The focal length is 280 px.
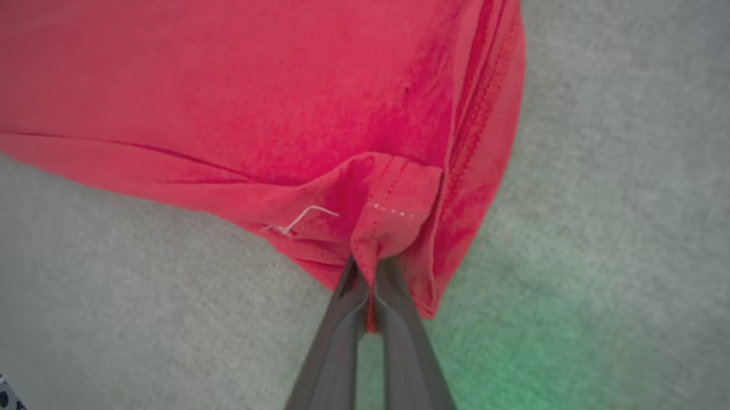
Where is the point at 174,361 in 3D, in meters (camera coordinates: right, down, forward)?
(-0.079, 0.066, 0.114)

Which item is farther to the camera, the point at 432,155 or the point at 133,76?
the point at 133,76

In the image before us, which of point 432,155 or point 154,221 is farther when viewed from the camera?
point 154,221

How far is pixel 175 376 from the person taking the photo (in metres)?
0.114

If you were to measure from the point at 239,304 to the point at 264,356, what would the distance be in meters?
0.021

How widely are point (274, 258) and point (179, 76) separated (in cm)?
8.5

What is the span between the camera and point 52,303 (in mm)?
133

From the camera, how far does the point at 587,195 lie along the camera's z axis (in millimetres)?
91

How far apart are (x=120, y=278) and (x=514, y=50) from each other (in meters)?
0.178

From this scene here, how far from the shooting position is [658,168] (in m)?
0.089

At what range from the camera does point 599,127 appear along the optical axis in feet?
0.304

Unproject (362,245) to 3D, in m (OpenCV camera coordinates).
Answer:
(-0.001, 0.012, 0.081)

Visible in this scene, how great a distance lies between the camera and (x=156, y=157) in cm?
11.1

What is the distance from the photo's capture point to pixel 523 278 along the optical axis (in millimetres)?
91

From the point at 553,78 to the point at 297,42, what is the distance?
9.3 centimetres

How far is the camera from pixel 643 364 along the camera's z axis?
8.4cm

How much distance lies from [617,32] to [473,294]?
0.348ft

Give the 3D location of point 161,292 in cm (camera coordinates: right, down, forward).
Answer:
(-8.4, 3.8, 11.5)

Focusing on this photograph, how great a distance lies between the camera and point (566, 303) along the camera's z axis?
3.48 inches

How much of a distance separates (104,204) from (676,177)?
0.222 meters

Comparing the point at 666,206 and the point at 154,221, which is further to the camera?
the point at 154,221
